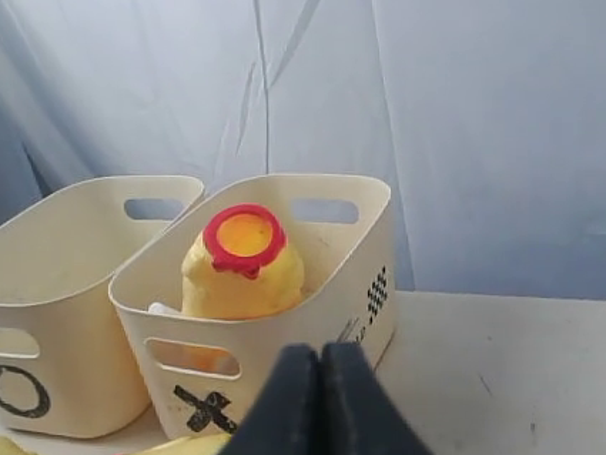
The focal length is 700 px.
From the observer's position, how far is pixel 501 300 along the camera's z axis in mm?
688

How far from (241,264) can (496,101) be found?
1.358 ft

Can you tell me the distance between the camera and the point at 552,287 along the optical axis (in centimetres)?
80.0

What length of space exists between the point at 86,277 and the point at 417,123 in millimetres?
400

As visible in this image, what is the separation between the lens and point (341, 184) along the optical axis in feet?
2.169

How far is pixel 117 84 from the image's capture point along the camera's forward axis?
0.918m

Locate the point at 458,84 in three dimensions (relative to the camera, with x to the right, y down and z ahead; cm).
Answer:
(16.3, -15.0, 72.9)

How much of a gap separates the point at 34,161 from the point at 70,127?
188 mm

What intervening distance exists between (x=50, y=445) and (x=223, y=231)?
0.982ft

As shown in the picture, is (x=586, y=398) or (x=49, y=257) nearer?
(x=586, y=398)

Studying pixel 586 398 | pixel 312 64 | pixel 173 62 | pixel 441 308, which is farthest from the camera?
pixel 173 62

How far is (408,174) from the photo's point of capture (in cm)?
80.7

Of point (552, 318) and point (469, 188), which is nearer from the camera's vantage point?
point (552, 318)

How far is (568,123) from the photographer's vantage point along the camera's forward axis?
703 mm

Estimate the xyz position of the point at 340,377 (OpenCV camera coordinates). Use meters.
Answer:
(0.005, 0.022, 0.102)

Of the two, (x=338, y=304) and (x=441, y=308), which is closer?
(x=338, y=304)

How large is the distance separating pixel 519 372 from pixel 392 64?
346 millimetres

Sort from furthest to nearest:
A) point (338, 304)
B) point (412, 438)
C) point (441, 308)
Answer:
point (441, 308) → point (338, 304) → point (412, 438)

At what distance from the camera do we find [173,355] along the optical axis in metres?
0.510

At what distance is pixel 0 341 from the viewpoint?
0.566m

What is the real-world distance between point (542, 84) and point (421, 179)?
173 mm

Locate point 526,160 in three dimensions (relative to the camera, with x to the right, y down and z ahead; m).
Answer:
(0.238, -0.071, 0.741)

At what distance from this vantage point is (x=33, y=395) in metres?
0.586
